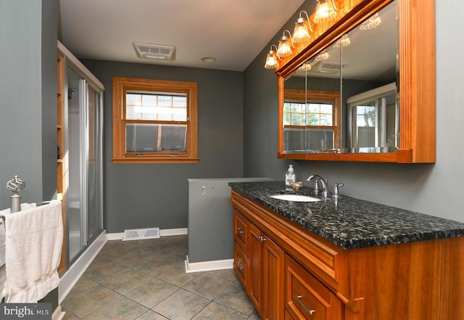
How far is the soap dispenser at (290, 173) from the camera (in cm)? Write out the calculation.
Edge pixels: (290, 164), (290, 185)
True span: about 19.1 cm
Apparent span = 185 - 164 = 21 px
Focal length: about 240 px
Distance from the camera = focal length * true span / apparent span = 240 * 19.1 / 21 = 218.3 cm
